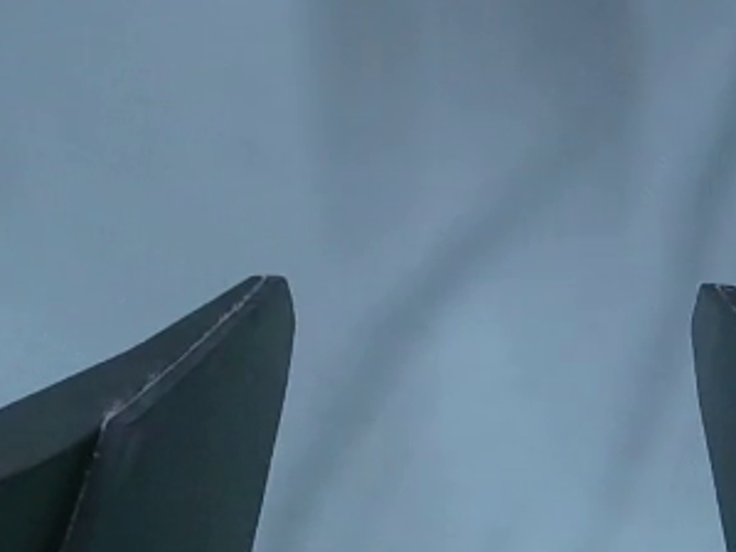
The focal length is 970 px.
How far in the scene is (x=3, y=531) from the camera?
2.85 inches

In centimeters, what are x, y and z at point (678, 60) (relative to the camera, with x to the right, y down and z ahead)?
(6.3, -4.4, 18.7)

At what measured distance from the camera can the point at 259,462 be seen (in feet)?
0.46

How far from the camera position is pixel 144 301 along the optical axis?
0.24m

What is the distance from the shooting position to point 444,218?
21.5cm

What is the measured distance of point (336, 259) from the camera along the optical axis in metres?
0.23

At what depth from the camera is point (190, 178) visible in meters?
0.22

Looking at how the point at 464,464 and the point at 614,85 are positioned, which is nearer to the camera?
the point at 614,85

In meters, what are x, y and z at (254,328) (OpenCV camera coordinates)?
(-0.015, 0.007, 0.133)

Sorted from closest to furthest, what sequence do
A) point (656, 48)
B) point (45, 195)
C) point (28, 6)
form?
point (656, 48)
point (28, 6)
point (45, 195)

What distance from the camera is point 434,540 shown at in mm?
259

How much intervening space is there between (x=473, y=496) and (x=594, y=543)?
0.111 feet

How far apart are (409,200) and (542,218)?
3.0 centimetres

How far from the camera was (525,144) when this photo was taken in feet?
0.66

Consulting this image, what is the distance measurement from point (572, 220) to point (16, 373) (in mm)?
145

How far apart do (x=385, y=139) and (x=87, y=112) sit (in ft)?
0.22

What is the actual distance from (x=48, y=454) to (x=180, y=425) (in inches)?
0.92

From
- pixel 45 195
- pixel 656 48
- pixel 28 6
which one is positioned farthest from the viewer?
pixel 45 195

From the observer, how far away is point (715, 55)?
0.18 m

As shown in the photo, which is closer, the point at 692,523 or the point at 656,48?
the point at 656,48

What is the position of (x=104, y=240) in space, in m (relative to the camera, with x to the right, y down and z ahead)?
(-0.060, -0.009, 0.234)

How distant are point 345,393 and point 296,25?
0.09 m

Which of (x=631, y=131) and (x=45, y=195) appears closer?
(x=631, y=131)
